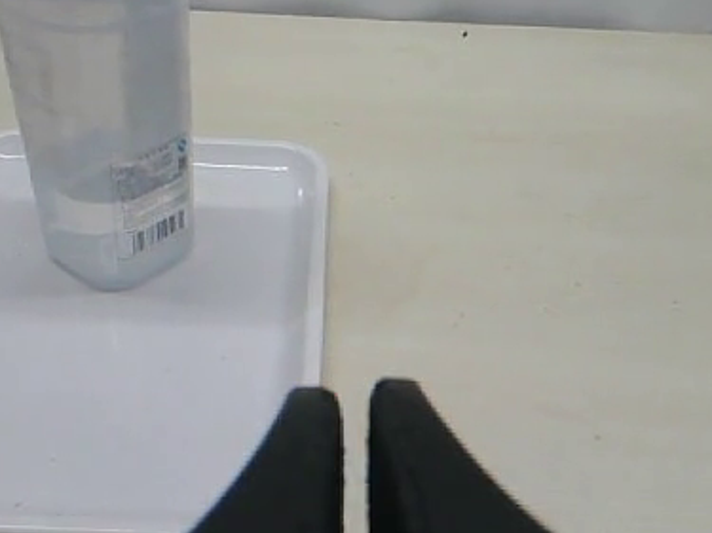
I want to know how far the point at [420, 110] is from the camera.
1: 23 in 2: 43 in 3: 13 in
1

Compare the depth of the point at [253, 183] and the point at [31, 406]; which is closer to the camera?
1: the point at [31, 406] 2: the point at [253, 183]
1

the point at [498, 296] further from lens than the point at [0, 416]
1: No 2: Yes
2

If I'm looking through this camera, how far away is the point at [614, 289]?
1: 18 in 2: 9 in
1

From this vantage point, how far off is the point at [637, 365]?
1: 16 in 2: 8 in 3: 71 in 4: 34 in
1

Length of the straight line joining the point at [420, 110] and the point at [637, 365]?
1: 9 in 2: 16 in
1

